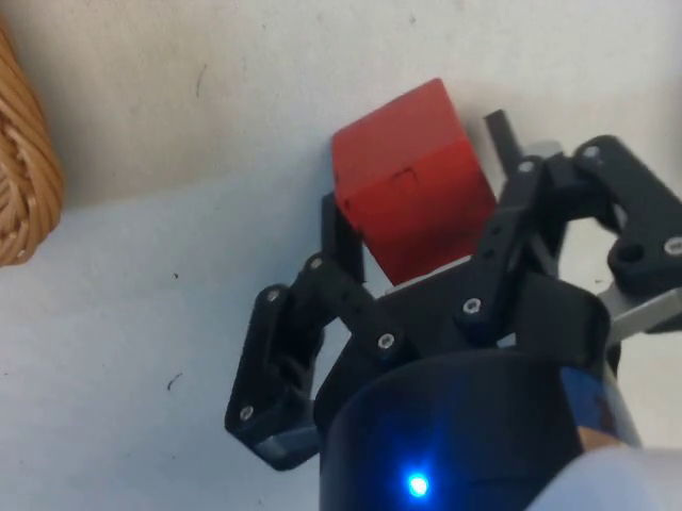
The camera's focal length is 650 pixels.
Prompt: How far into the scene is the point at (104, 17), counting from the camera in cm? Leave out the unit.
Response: 22.9

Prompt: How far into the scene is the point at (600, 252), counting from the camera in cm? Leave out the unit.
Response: 30.7

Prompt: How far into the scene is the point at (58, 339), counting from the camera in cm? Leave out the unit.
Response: 32.5

